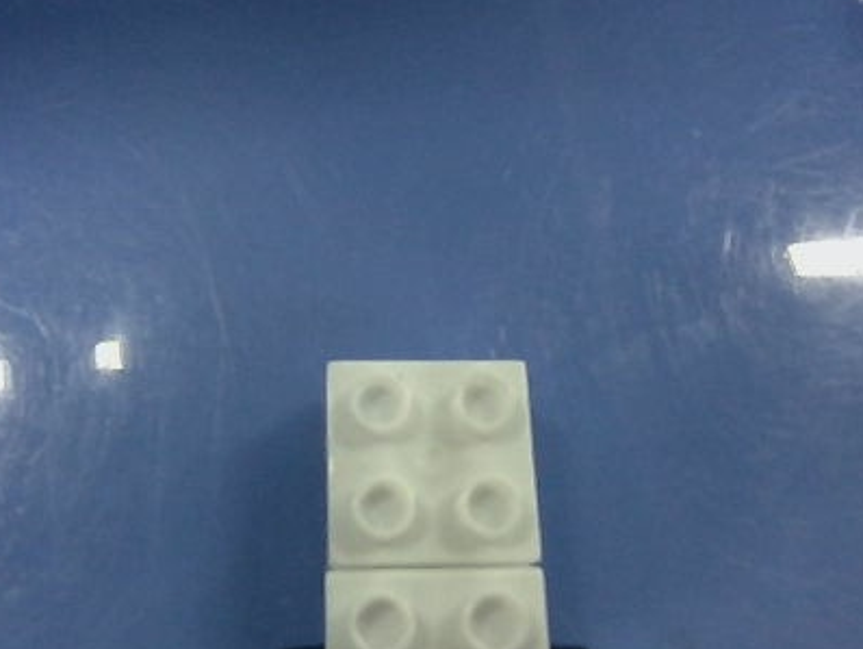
Operator: Let me know the depth of the block located at 430,446.
Robot: 15.3 cm
Operator: I'm wondering whether the block located at 430,446 is less wide than 4.7 cm. (Y/N)
Robot: Y
Operator: Camera distance of the large shallow blue plastic tray?
Robot: 19.2 cm
